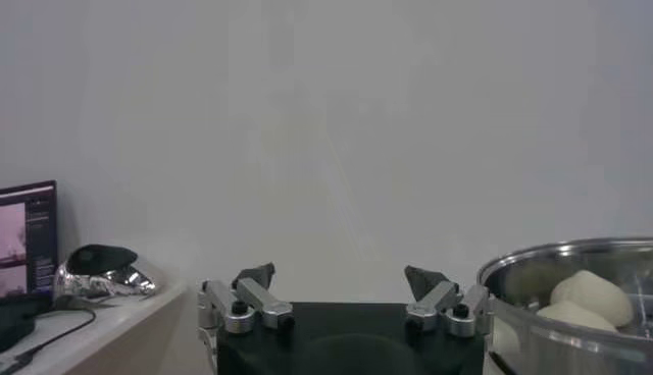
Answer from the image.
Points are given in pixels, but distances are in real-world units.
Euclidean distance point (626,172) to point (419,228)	16 inches
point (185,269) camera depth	28 inches
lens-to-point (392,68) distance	26 inches
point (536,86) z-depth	25 inches
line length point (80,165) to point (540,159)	37 inches
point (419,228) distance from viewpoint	26 inches
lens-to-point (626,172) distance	25 inches
